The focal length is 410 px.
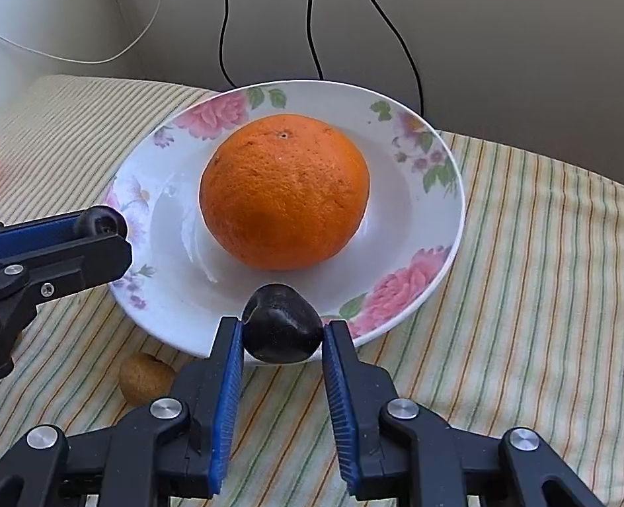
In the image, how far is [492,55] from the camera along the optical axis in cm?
32.5

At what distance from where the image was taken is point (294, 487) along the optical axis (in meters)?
0.14

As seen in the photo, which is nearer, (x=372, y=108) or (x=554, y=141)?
(x=372, y=108)

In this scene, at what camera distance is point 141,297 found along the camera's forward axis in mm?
162

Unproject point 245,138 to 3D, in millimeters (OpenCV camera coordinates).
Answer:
(-27, -47, 161)

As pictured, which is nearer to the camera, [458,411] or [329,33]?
[458,411]

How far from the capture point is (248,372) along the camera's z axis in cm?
16.9

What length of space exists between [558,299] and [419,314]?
7.3 cm

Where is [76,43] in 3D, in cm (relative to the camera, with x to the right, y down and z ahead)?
(-30.7, -27.5, 41.8)

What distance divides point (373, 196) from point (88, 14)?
0.48m

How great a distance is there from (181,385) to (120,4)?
57.4 cm

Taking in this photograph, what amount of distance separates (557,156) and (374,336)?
14.24 inches

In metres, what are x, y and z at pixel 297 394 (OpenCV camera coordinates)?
(-0.005, 0.059, 0.163)

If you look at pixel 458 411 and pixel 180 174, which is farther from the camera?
pixel 180 174

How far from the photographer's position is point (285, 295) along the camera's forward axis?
119 millimetres

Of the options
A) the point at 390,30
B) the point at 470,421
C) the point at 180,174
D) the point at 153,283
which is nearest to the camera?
the point at 470,421

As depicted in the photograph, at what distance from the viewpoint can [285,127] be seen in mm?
163

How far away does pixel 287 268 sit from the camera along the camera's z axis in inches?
6.55

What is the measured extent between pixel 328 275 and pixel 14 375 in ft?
0.57

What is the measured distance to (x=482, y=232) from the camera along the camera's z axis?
202 mm

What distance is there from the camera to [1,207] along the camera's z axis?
0.800ft

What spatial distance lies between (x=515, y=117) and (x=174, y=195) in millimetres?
341

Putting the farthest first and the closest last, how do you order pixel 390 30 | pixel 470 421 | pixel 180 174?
1. pixel 390 30
2. pixel 180 174
3. pixel 470 421
